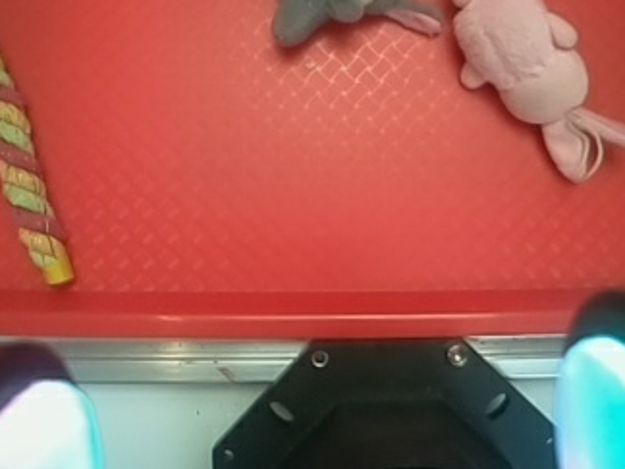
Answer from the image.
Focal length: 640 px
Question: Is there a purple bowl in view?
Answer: No, there isn't.

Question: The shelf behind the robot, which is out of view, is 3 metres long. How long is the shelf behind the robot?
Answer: 3 metres

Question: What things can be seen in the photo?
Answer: A pink plush toy, part of a grey plush toy, a striped twisted stick, a red textured surface, a metal rail, a black bracket and the gripper's fingertips.

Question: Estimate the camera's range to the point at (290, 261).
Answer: ~29.8 cm

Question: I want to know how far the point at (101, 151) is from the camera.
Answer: ~29.8 cm

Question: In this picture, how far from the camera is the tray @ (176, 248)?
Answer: ~29.9 cm

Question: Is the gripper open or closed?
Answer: The gripper is open.

